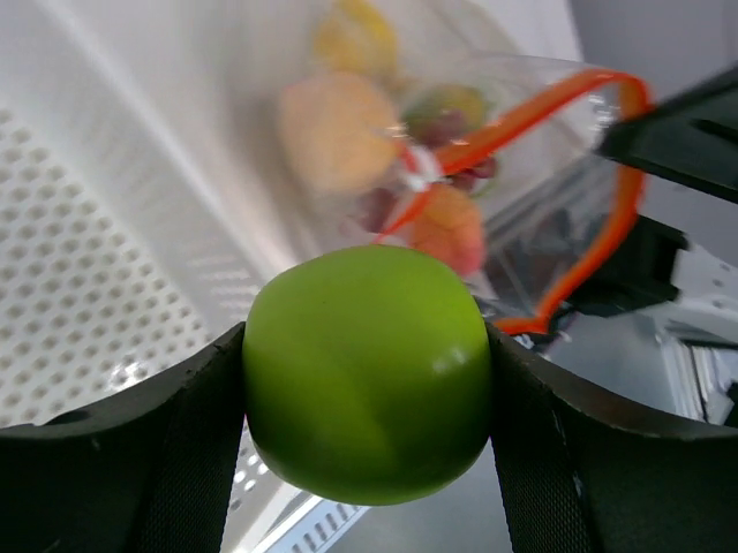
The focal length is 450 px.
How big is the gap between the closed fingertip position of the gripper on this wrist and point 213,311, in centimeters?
18.1

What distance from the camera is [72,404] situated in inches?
10.00

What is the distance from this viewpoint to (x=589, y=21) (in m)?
0.585

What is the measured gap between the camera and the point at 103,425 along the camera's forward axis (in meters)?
0.068

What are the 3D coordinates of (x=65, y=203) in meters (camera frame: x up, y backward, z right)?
(0.039, -0.253, -0.174)

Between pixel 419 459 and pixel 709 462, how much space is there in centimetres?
6.4

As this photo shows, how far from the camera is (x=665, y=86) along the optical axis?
0.594 m

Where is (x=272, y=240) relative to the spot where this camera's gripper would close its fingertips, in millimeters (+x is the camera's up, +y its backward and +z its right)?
(42, -175, -70)

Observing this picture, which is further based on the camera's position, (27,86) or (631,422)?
(27,86)

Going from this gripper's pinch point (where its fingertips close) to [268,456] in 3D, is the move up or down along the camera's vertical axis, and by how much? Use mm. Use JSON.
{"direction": "down", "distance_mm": 29}

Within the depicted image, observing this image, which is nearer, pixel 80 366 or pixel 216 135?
pixel 80 366

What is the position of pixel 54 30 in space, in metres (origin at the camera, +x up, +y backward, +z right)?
(0.137, -0.253, -0.179)

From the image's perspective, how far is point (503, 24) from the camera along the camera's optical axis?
0.473 m

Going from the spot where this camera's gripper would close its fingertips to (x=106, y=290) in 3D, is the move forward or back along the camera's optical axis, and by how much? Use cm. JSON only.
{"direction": "forward", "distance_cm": 11.5}

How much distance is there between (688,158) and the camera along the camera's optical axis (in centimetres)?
18.2

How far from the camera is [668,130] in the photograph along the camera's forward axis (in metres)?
0.176

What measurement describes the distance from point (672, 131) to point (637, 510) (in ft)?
0.554

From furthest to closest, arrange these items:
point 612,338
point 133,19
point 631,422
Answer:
1. point 612,338
2. point 133,19
3. point 631,422

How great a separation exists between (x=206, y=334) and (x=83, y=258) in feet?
0.279

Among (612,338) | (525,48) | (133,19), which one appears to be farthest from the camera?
(612,338)

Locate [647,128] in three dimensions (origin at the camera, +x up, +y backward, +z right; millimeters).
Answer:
(57, -176, 109)

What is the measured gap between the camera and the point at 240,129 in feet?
1.023

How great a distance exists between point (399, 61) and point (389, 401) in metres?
0.358

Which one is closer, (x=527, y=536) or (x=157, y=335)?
(x=527, y=536)

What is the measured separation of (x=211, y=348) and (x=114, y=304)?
18.5 cm

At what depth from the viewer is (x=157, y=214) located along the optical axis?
0.278 m

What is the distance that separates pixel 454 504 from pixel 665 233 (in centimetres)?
31.3
